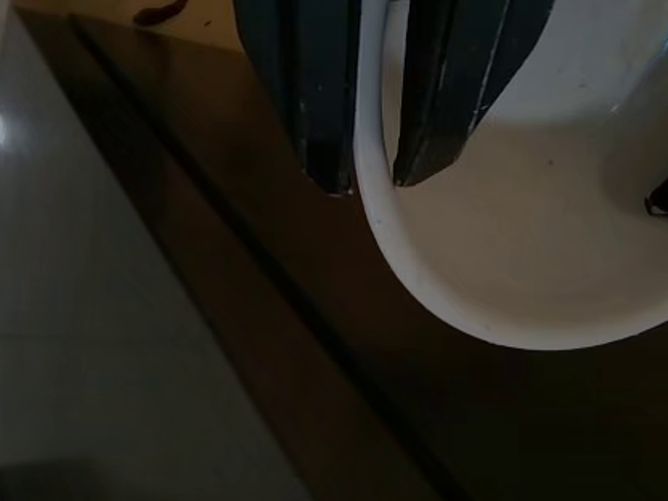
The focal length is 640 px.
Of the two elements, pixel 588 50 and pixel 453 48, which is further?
pixel 588 50

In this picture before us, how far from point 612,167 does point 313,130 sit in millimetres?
91

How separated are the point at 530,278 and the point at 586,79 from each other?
0.163ft

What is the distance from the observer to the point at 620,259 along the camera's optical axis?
0.457 feet

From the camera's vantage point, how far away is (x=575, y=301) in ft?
0.428

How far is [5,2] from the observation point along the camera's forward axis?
0.642 m

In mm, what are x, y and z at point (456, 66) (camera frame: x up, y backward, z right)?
(22, -77, 15)

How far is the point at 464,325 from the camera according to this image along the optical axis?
10.8 cm

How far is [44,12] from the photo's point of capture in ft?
2.177

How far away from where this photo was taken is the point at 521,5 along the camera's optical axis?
72mm

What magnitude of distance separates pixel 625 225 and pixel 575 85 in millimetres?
33

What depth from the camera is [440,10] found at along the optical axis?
7.3cm

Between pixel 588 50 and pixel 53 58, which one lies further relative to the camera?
pixel 53 58

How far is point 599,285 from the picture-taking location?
13.5 cm

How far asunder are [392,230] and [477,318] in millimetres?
24

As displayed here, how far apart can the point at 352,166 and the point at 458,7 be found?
2.7 centimetres

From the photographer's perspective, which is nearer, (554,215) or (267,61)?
(267,61)

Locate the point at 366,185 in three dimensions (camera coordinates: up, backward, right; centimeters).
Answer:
(1.0, -9.5, 0.5)

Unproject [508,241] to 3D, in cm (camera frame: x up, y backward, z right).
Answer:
(0.2, -12.9, 3.5)

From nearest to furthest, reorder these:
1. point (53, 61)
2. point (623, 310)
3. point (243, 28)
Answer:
point (243, 28) → point (623, 310) → point (53, 61)

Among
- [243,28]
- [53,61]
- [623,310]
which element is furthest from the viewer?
[53,61]

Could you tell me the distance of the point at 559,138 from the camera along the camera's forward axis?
14.5 centimetres
